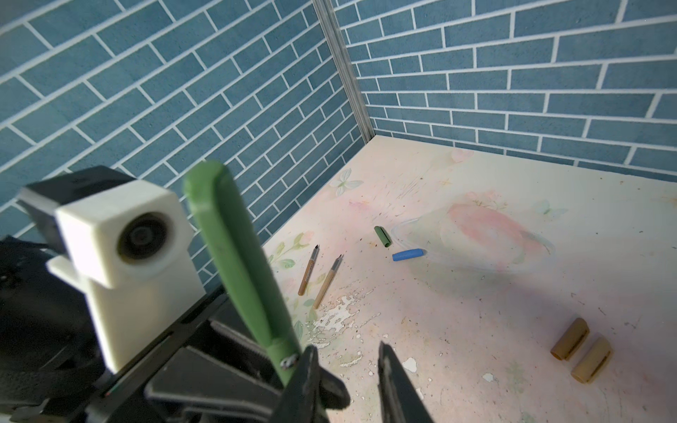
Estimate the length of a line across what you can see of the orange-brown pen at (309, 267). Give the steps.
Physical size ≈ 11.9 cm
Opposite edges: (300, 295), (317, 245)
Size in pixels = √((317 − 300)² + (295 − 245)²) = 53 px
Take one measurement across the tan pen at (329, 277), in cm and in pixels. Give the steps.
Physical size ≈ 12.6 cm
Opposite edges: (314, 309), (341, 254)
Size in pixels = √((341 − 314)² + (309 − 254)²) = 61 px
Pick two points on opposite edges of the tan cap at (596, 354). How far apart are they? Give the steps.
Physical size ≈ 6.0 cm
Opposite edges: (578, 380), (607, 340)
Size in pixels = √((607 − 578)² + (380 − 340)²) = 49 px
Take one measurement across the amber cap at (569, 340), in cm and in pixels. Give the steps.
Physical size ≈ 6.1 cm
Opposite edges: (556, 358), (585, 321)
Size in pixels = √((585 − 556)² + (358 − 321)²) = 47 px
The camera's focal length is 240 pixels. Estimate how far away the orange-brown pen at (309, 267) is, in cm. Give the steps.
Distance = focal length × physical size ÷ size in pixels = 240 × 11.9 ÷ 53 = 53.9 cm
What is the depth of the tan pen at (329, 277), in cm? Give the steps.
Distance = focal length × physical size ÷ size in pixels = 240 × 12.6 ÷ 61 = 49.6 cm
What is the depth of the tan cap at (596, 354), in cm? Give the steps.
Distance = focal length × physical size ÷ size in pixels = 240 × 6.0 ÷ 49 = 29.4 cm
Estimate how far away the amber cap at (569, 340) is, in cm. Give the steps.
Distance = focal length × physical size ÷ size in pixels = 240 × 6.1 ÷ 47 = 31.1 cm
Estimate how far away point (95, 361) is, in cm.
12.9
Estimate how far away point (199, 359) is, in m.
0.110
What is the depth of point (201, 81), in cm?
51.9
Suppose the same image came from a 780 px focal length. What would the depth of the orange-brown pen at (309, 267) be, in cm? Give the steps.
Distance = focal length × physical size ÷ size in pixels = 780 × 11.9 ÷ 53 = 175.1 cm
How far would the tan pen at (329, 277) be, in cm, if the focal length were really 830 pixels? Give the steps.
Distance = focal length × physical size ÷ size in pixels = 830 × 12.6 ÷ 61 = 171.4 cm
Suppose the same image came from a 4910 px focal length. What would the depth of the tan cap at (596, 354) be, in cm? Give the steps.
Distance = focal length × physical size ÷ size in pixels = 4910 × 6.0 ÷ 49 = 601.2 cm
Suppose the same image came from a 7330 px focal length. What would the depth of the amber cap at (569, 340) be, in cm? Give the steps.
Distance = focal length × physical size ÷ size in pixels = 7330 × 6.1 ÷ 47 = 951.3 cm
